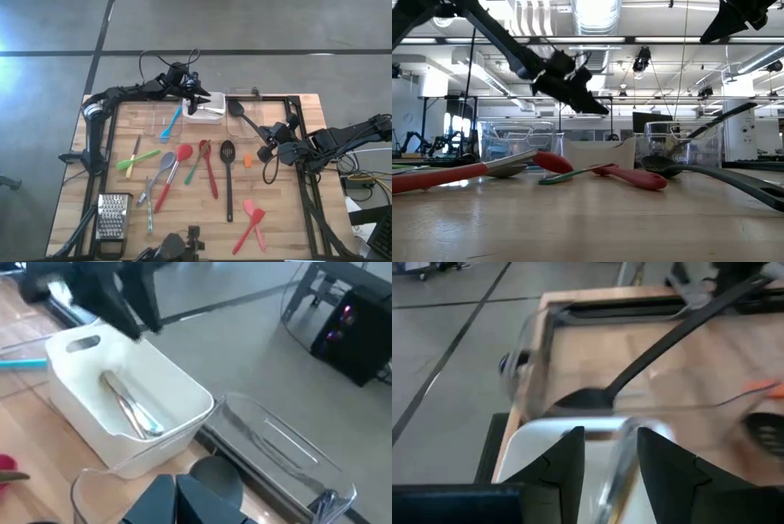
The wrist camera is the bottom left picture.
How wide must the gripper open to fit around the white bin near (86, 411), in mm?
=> Looks like 213 mm.
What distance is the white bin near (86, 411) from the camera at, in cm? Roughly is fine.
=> Looks like 42 cm.
